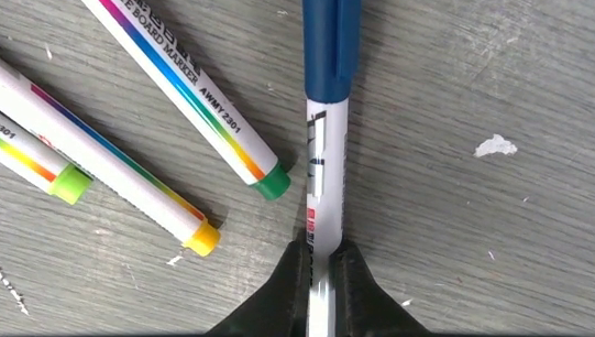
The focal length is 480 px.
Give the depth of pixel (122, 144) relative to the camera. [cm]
13.8 centimetres.

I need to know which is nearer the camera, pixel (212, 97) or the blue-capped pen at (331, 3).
The blue-capped pen at (331, 3) is nearer.

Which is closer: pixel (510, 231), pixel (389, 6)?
Pixel (389, 6) is closer.

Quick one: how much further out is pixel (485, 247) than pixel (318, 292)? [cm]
Estimated 3.9 centimetres.

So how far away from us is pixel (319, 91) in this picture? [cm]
10.8 centimetres.

